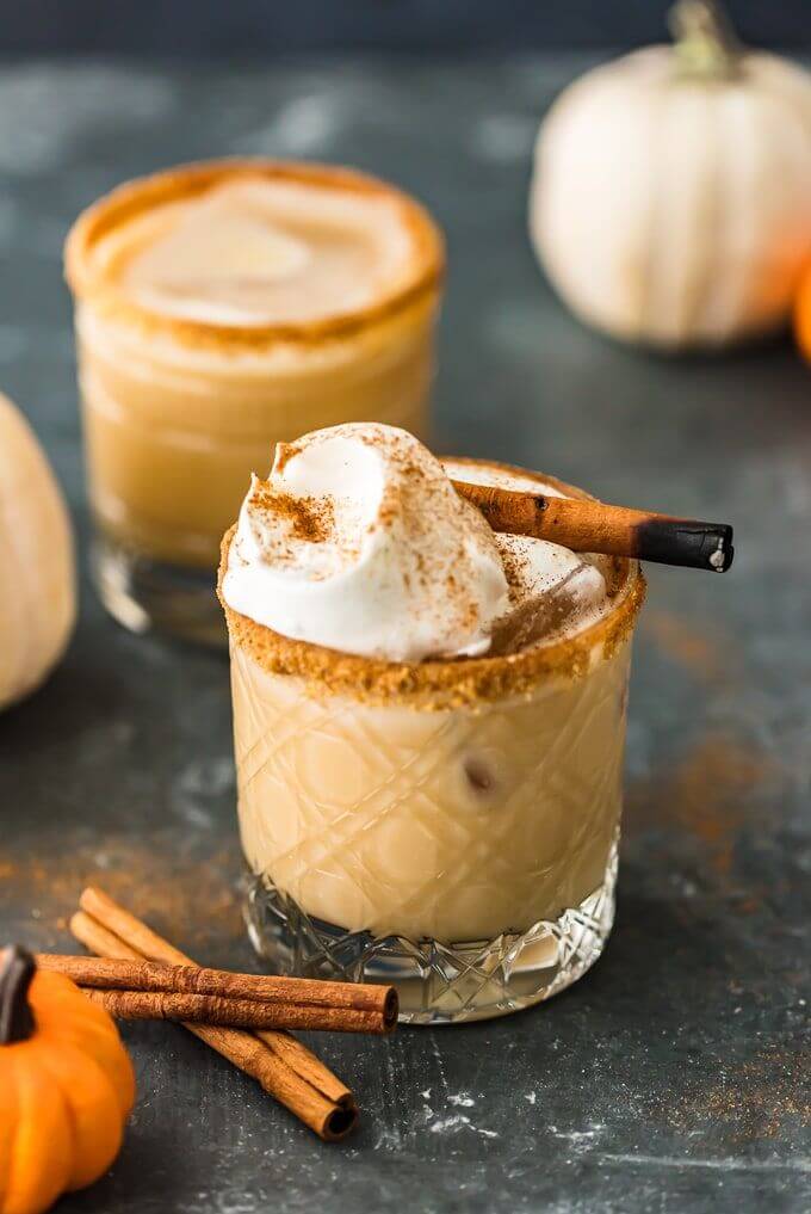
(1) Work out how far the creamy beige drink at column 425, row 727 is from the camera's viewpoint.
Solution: 0.500 meters.
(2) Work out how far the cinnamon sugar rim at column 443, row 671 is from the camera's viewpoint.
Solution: 0.493 meters.
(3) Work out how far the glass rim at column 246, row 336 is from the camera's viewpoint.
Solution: 0.631 meters.
